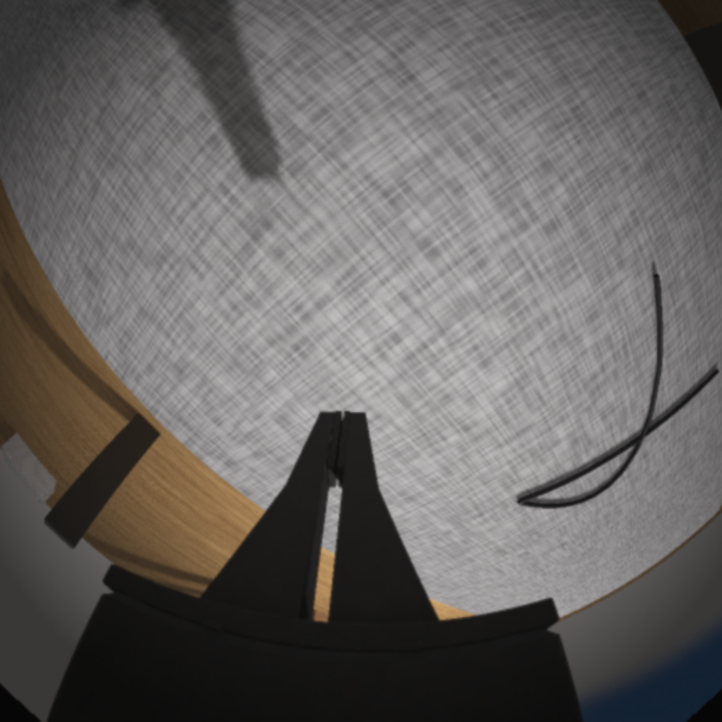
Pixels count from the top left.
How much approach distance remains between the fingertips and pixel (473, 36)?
About 50 mm
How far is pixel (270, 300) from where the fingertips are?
About 76 mm
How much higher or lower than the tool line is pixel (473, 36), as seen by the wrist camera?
Up by 173 mm
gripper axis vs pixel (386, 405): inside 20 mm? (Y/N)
N
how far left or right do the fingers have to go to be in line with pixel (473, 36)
Right by 60 mm
